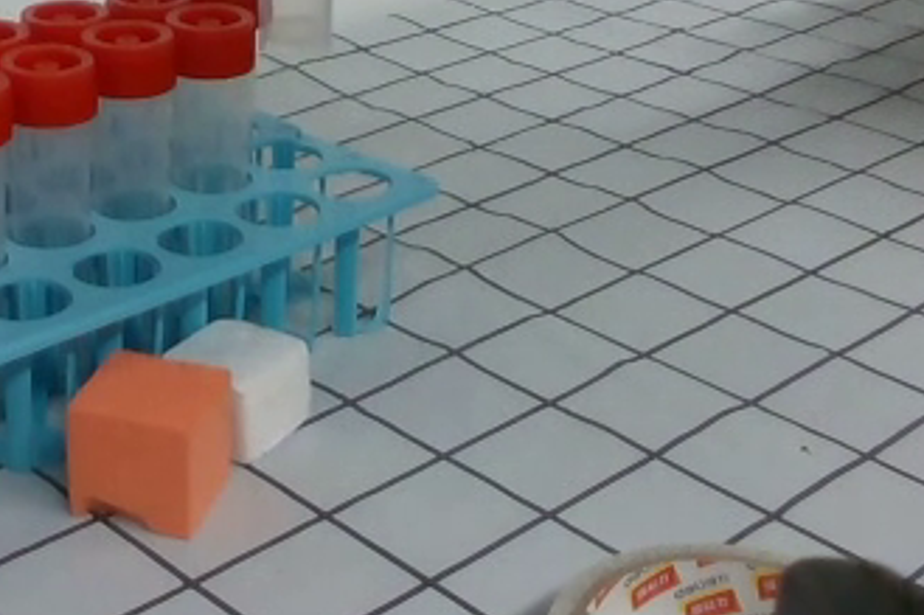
If the hand sits mid-frame, which side of it, left or right, has more room to spare because of the white cube at column 271, row 363?
right
If the camera had to face the orange cube at column 153, row 428 squarely, which way would it rotate, right or left?
left
